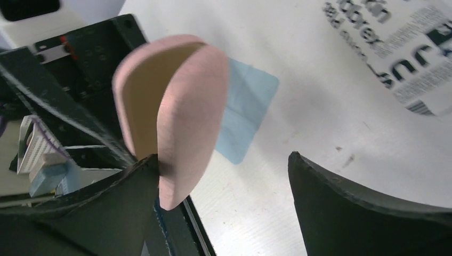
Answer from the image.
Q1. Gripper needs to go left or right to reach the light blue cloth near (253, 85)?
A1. Right.

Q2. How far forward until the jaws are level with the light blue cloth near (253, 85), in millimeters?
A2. 171 mm.

